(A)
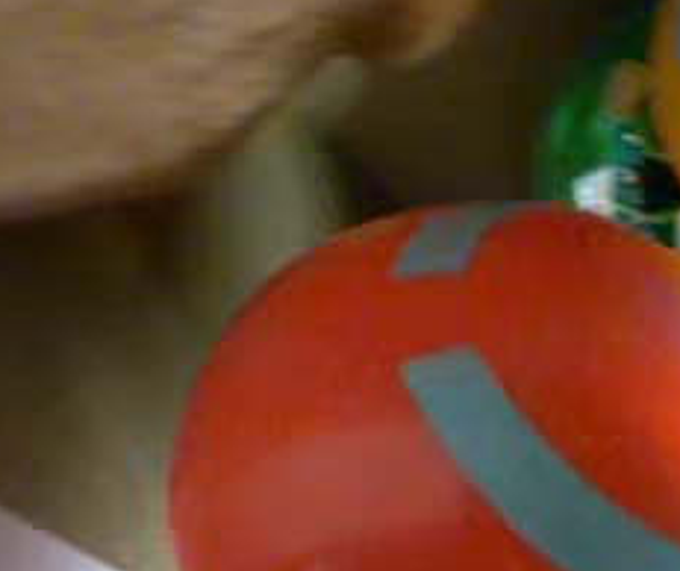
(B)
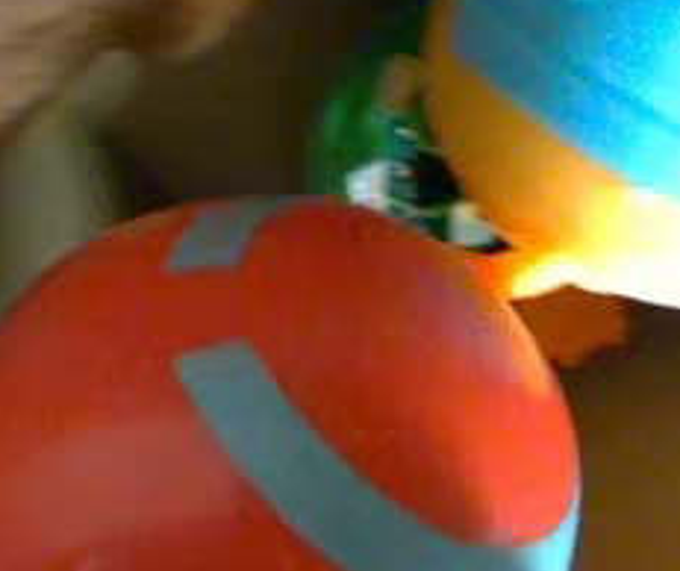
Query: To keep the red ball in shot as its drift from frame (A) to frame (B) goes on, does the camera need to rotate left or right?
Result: left
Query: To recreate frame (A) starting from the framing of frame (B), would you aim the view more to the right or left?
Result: left
